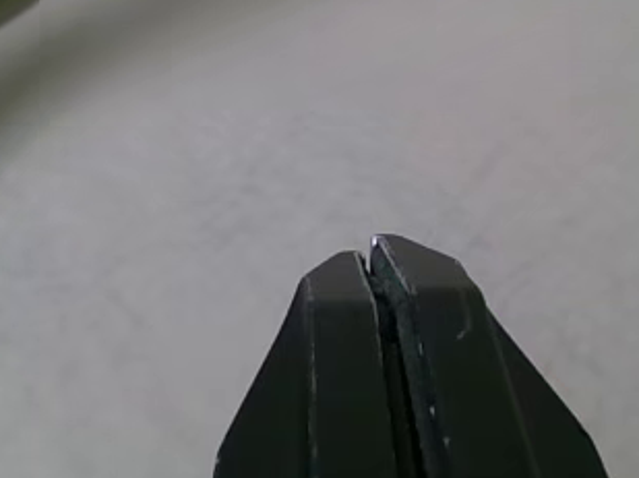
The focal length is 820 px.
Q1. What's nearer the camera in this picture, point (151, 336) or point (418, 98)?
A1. Point (151, 336).

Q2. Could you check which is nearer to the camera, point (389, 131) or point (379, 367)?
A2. Point (379, 367).

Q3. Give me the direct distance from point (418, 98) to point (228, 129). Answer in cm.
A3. Around 6.4 centimetres.

